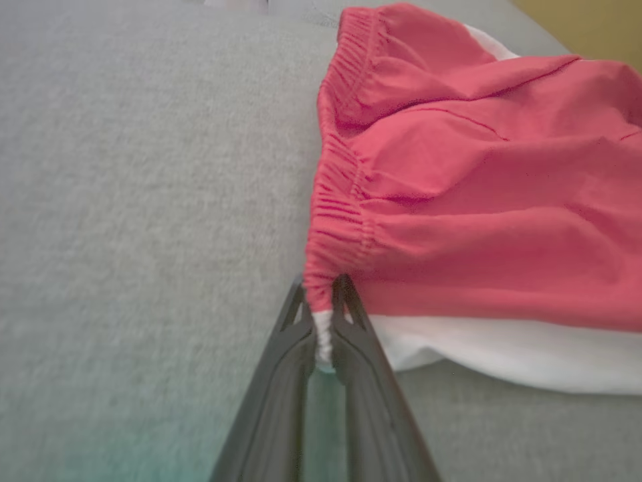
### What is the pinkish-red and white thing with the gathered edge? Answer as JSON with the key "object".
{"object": "a piece of clothing with an elastic waistband, probably shorts"}

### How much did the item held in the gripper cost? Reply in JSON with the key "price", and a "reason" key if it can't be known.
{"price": null, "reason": "The photo doesn't show what it cost, so I can't tell."}

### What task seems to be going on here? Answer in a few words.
Folding or handling a garment

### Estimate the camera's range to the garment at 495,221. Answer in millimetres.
~126 mm

